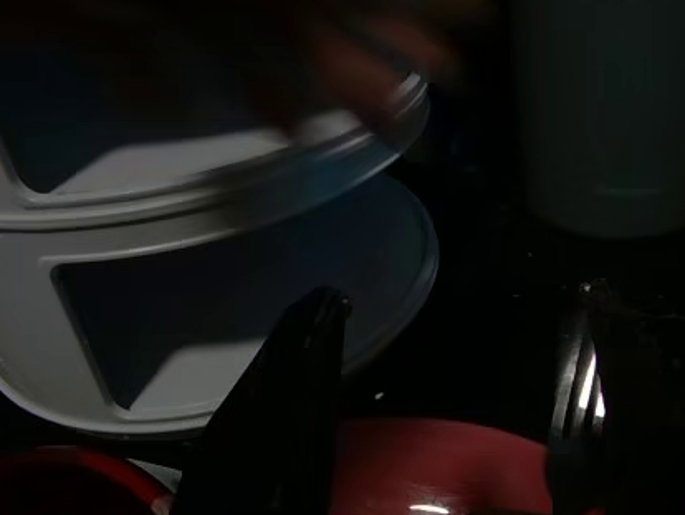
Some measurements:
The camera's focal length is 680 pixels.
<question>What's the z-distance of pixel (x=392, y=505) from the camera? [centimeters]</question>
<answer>About 23.3 cm.</answer>
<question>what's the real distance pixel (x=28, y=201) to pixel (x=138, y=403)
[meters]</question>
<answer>About 0.094 m.</answer>
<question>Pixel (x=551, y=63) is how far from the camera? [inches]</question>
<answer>About 12.1 in.</answer>
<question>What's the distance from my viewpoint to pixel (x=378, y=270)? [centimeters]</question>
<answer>About 32.5 cm.</answer>
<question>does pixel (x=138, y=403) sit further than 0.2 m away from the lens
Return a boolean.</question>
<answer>True</answer>
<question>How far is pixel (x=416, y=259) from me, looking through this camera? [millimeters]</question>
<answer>About 331 mm.</answer>
